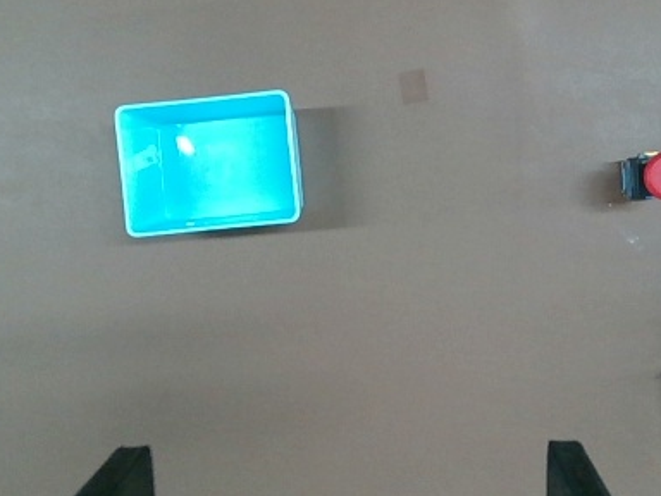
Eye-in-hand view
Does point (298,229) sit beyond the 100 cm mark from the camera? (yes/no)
No.
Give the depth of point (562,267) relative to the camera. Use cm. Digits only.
59.8
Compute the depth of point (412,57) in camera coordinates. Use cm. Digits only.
59.6
